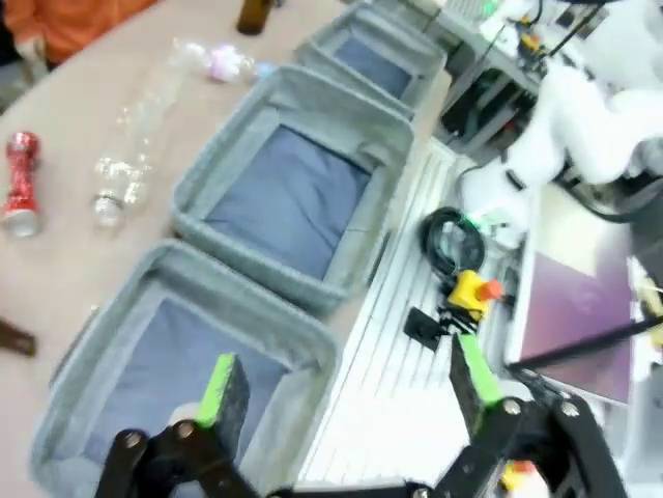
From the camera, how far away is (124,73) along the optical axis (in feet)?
1.550

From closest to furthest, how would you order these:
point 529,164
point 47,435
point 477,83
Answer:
point 47,435, point 529,164, point 477,83

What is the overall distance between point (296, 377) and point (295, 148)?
1.049 ft

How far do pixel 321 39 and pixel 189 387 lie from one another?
60.7 centimetres

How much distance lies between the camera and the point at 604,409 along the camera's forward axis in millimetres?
695

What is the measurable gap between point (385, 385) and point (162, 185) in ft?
1.530

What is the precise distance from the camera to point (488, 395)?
0.102m

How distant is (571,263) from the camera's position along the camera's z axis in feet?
2.667

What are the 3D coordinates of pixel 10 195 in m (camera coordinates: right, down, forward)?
(-0.358, -0.066, 0.303)

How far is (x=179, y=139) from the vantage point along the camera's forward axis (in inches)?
18.55

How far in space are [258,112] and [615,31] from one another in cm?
295.9

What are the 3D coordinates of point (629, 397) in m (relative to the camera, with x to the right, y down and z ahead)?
(0.698, 0.337, 0.638)

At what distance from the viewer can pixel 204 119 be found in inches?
19.64

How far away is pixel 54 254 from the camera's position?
348 mm

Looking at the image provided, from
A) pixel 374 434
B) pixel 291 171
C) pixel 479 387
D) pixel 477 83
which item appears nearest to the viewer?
pixel 479 387

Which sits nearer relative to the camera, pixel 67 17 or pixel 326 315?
pixel 326 315

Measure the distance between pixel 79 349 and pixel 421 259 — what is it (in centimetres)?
62.3

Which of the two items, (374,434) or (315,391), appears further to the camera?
(374,434)

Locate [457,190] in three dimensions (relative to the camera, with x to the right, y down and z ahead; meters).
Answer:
(0.298, -0.154, 0.858)

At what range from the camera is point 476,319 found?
0.687m

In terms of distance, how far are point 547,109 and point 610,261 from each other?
0.513m

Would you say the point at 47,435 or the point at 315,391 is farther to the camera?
the point at 315,391

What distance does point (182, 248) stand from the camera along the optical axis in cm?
34.1
